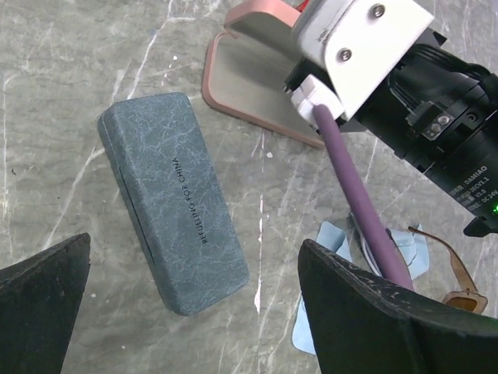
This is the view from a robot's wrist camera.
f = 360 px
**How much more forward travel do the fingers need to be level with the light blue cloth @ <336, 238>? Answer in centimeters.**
13.5 cm.

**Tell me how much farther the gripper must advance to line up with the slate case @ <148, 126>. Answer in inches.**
4.8 in.

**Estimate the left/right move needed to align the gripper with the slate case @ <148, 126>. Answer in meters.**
Left 0.037 m.

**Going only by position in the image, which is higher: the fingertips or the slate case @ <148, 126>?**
The slate case @ <148, 126>.

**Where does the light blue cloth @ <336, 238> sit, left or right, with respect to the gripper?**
Right.

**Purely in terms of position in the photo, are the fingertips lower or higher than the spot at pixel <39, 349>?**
Higher.

